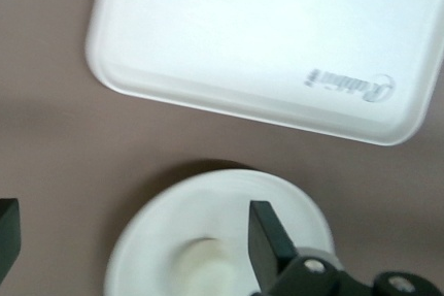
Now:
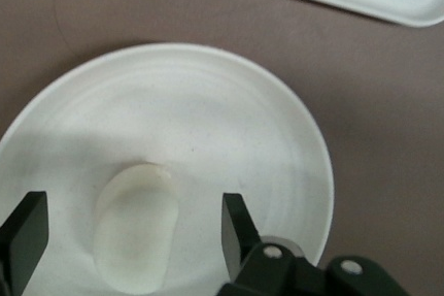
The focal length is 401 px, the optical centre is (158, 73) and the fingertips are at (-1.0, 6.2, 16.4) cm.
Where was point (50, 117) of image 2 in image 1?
[151, 214]
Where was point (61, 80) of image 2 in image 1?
[162, 194]
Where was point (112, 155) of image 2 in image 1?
[186, 234]
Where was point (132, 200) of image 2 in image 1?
[203, 265]
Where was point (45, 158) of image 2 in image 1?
[145, 240]
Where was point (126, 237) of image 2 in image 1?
[202, 291]
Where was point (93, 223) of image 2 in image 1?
[178, 282]
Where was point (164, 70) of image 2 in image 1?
[222, 181]
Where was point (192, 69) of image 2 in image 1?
[240, 179]
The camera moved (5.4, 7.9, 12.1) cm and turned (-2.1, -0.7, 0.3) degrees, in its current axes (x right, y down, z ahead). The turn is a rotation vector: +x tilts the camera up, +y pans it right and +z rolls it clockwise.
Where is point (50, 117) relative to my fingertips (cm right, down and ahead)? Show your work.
Match in image 1: (151, 214)
Lens distortion: small
Corrected for the turn = (151, 214) rotated by (2.1, 0.7, -0.3) degrees = (157, 198)
Shift in x = 157 - 50 = 107 px
Pixels from centre = 157 - 158 = -1 px
Depth = (focal length * move right - pixels from centre * move ahead) / shift = (401 * 5.4 - (-1) * 12.1) / 107 = (2165.4 - (-12.1)) / 107 = 2177.5 / 107 = 20.4 cm
Right of the camera = (x - centre x) * depth / focal length = (50 - 158) * 20.4 / 401 = -5.5 cm
Down from the camera = (y - centre y) * depth / focal length = (117 - 73) * 20.4 / 401 = 2.2 cm
From the fingertips = (right, down, depth) - fingertips = (-5.5, 2.2, 20.4) - (-1.0, 6.2, 16.4) = (-4.5, -4.0, 4.0) cm
Between the fingers? no
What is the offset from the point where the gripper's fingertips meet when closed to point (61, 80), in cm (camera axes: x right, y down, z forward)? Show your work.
Match in image 1: (162, 194)
Lens distortion: small
Corrected for the turn = (162, 194) rotated by (2.1, 0.7, -0.3) degrees = (167, 178)
Shift in x = 167 - 61 = 106 px
Pixels from centre = 167 - 158 = 9 px
Depth = (focal length * move right - pixels from centre * move ahead) / shift = (401 * 5.4 - 9 * 12.1) / 106 = (2165.4 - 108.9) / 106 = 2056.5 / 106 = 19.4 cm
Right of the camera = (x - centre x) * depth / focal length = (61 - 158) * 19.4 / 401 = -4.7 cm
Down from the camera = (y - centre y) * depth / focal length = (80 - 73) * 19.4 / 401 = 0.3 cm
From the fingertips = (right, down, depth) - fingertips = (-4.7, 0.3, 19.4) - (-1.0, 6.2, 16.4) = (-3.7, -5.9, 3.0) cm
Between the fingers? no
